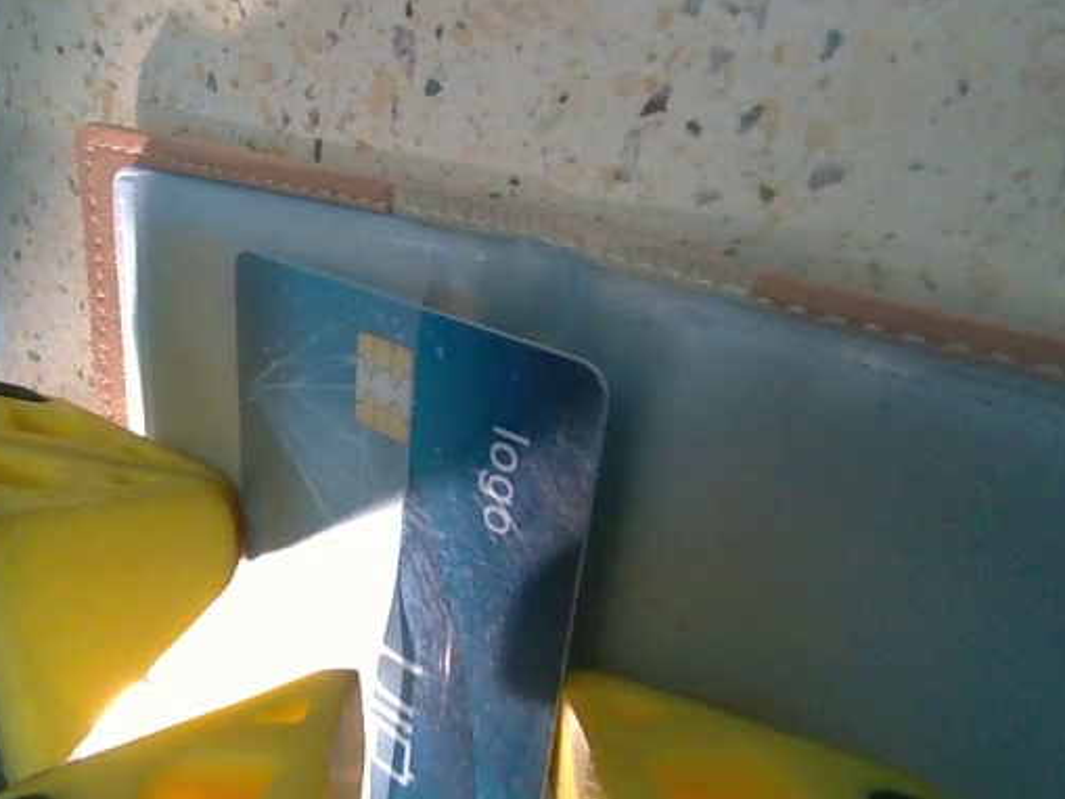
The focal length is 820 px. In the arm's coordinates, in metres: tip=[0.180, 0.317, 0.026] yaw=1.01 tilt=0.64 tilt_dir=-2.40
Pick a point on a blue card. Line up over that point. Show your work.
Blue card: at (461, 503)
Going straight down, the gripper lands at: (464, 700)
Error right in the picture ≈ 0.000 m
Error up in the picture ≈ 0.025 m
Picture right, in the arm's axes = (cos(yaw), sin(yaw)) = (cos(1.01), sin(1.01)) = (0.532, 0.847)
Picture up, in the arm's axes = (-sin(yaw), cos(yaw)) = (-0.847, 0.532)
Move = error right × picture right + error up × picture up = 0.000 × (0.532, 0.847) + 0.025 × (-0.847, 0.532) = (-0.021, 0.013) m
Goal = tip + move = (0.180, 0.317) + (-0.021, 0.013) = (0.159, 0.330) m
Distance to move = √((-0.021)² + 0.013²) = 0.025 m
Lined up already (within 0.02 m)? 0.025 ≥ 0.02, so no
